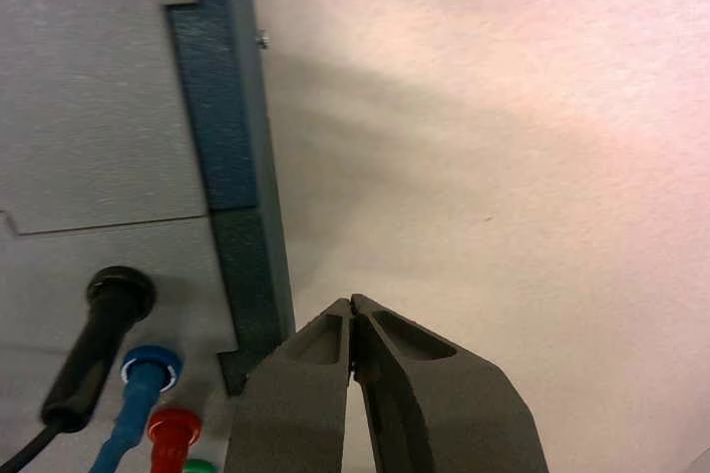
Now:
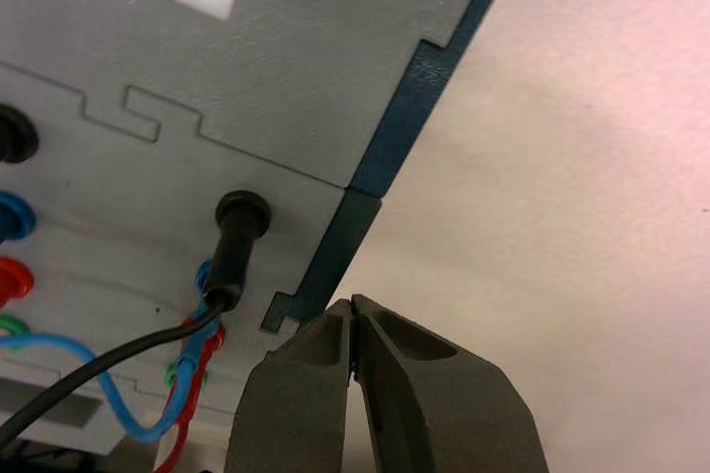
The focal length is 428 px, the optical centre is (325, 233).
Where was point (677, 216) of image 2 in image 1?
[464, 228]
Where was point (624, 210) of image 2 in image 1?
[404, 234]
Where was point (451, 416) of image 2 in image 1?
on the gripper
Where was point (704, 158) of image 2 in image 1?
[461, 167]
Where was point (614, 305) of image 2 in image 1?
[446, 327]
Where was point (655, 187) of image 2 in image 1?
[425, 205]
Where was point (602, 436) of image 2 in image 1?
hidden
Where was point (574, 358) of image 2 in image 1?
hidden
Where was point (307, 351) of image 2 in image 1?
on the gripper
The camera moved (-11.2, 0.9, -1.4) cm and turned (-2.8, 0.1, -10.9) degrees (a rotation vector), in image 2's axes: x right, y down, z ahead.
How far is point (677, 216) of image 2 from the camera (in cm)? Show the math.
Same point in image 1: (464, 228)
Lens distortion: small
With the camera's turn undone = (464, 228) rotated by (2.8, -0.1, 10.9) degrees = (464, 234)
Disparity in x = 464 - 677 = -213 px
Pixels from centre = 464 - 325 = 139 px
Depth = (focal length × move right - pixels from centre × move ahead) / disparity = (428 × (-11.2) - 139 × (-1.4)) / (-213) = (-4793.6 - (-194.6)) / (-213) = -4599 / (-213) = 21.6 cm
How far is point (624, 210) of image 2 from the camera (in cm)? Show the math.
Same point in image 1: (404, 234)
Lens distortion: small
With the camera's turn undone = (404, 234) rotated by (2.8, -0.1, 10.9) degrees = (404, 228)
Disparity in x = 404 - 624 = -220 px
Pixels from centre = 404 - 325 = 79 px
Depth = (focal length × move right - pixels from centre × move ahead) / disparity = (428 × (-11.2) - 79 × (-1.4)) / (-220) = (-4793.6 - (-110.6)) / (-220) = -4683 / (-220) = 21.3 cm
